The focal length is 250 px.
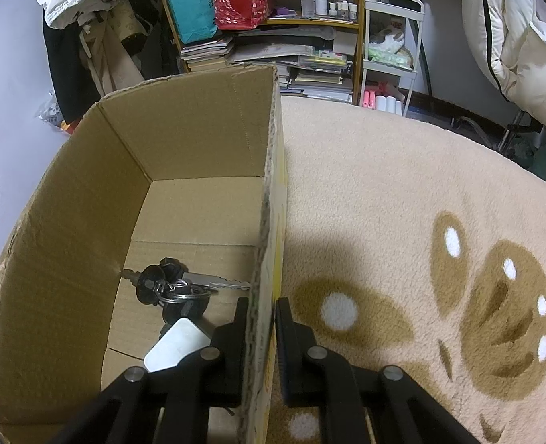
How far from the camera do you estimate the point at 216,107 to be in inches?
6.24

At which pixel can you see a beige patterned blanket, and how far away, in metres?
(403,200), 0.207 metres

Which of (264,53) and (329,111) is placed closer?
(329,111)

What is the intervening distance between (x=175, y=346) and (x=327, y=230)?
5.60 inches

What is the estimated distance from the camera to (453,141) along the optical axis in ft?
0.85

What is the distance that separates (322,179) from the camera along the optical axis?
8.93 inches

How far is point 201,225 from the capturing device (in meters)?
0.20

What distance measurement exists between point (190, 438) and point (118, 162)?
208 mm

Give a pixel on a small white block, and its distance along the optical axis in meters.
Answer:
(179, 343), 0.133 meters

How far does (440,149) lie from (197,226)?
0.956ft

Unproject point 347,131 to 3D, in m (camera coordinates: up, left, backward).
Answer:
(0.107, -0.088, -0.269)

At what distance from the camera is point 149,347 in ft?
0.50

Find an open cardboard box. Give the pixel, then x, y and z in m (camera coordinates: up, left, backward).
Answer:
(199, 144), at (0.064, 0.060, -0.191)

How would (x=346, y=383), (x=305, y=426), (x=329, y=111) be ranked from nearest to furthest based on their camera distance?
1. (x=346, y=383)
2. (x=305, y=426)
3. (x=329, y=111)

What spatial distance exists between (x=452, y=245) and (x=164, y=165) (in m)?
0.27

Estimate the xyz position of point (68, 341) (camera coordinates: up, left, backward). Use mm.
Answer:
(-82, 146, -115)

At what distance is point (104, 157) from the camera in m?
0.16

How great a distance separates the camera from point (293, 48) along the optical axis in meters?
0.77

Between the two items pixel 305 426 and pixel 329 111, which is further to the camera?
pixel 329 111

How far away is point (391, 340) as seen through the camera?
0.477 feet
